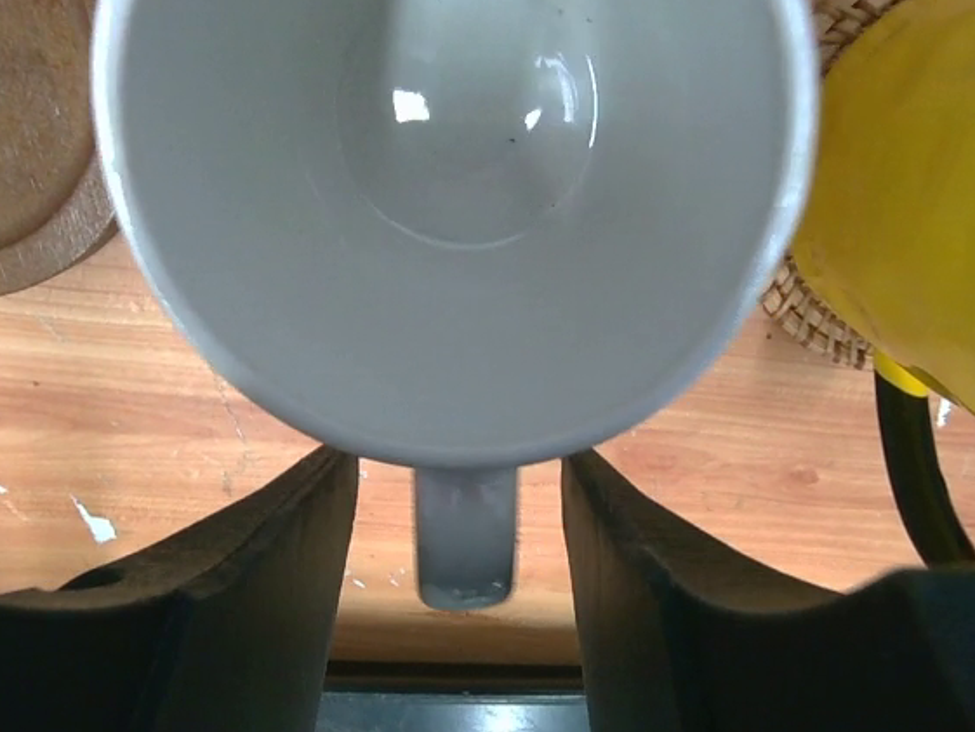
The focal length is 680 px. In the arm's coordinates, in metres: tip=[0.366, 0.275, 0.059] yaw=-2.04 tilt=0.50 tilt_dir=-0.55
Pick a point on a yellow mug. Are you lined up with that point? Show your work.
Yellow mug: pixel (927, 218)
Spot straight below the gripper: (457, 458)
Offset right in the picture ≈ 0.073 m
Offset up in the picture ≈ 0.056 m
Picture right, in the arm's axes = (cos(yaw), sin(yaw)) = (cos(-2.04), sin(-2.04)) = (-0.452, -0.892)
Picture up, in the arm's axes = (-sin(yaw), cos(yaw)) = (0.892, -0.452)
Move = offset right * picture right + offset up * picture up = 0.073 * (-0.452, -0.892) + 0.056 * (0.892, -0.452) = (0.017, -0.090) m
New position = tip + move = (0.366, 0.275) + (0.017, -0.090) = (0.383, 0.185) m
Distance to move = sqrt(0.017^2 + (-0.090)^2) = 0.092 m
Lined up (within 0.02 m)? 0.092 >= 0.02, so no
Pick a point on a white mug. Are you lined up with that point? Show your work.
White mug: pixel (457, 183)
Spot straight below the gripper: (457, 458)
Offset right in the picture ≈ 0.001 m
Offset up in the picture ≈ 0.056 m
Picture right, in the arm's axes = (cos(yaw), sin(yaw)) = (cos(-2.04), sin(-2.04)) = (-0.452, -0.892)
Picture up, in the arm's axes = (-sin(yaw), cos(yaw)) = (0.892, -0.452)
Move = offset right * picture right + offset up * picture up = 0.001 * (-0.452, -0.892) + 0.056 * (0.892, -0.452) = (0.050, -0.026) m
New position = tip + move = (0.366, 0.275) + (0.050, -0.026) = (0.416, 0.249) m
Distance to move = sqrt(0.050^2 + (-0.026)^2) = 0.056 m
Lined up (within 0.02 m)? 0.056 >= 0.02, so no
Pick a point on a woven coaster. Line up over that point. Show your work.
Woven coaster: pixel (810, 310)
Spot straight below the gripper: (457, 458)
Offset right in the picture ≈ 0.093 m
Offset up in the picture ≈ 0.022 m
Picture right, in the arm's axes = (cos(yaw), sin(yaw)) = (cos(-2.04), sin(-2.04)) = (-0.452, -0.892)
Picture up, in the arm's axes = (-sin(yaw), cos(yaw)) = (0.892, -0.452)
Move = offset right * picture right + offset up * picture up = 0.093 * (-0.452, -0.892) + 0.022 * (0.892, -0.452) = (-0.022, -0.093) m
New position = tip + move = (0.366, 0.275) + (-0.022, -0.093) = (0.344, 0.182) m
Distance to move = sqrt((-0.022)^2 + (-0.093)^2) = 0.096 m
Lined up before moving (within 0.02 m)? 0.096 >= 0.02, so no
